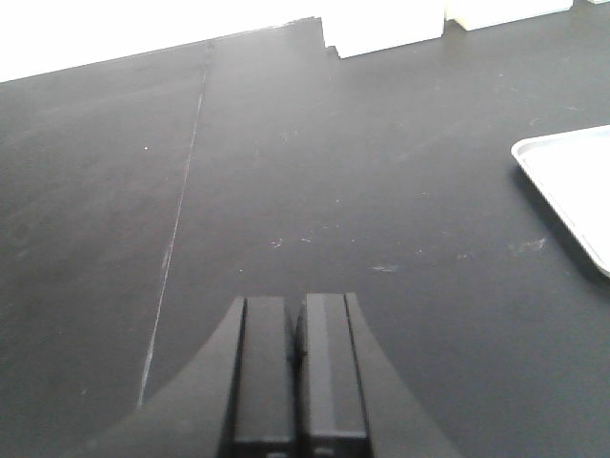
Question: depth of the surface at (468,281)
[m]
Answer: 0.278

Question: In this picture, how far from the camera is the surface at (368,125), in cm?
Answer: 44.6

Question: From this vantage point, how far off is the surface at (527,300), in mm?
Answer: 260

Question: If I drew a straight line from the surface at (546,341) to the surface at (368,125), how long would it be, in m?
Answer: 0.260

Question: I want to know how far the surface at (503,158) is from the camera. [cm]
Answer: 36.5

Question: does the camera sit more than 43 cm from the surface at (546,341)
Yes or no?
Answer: no

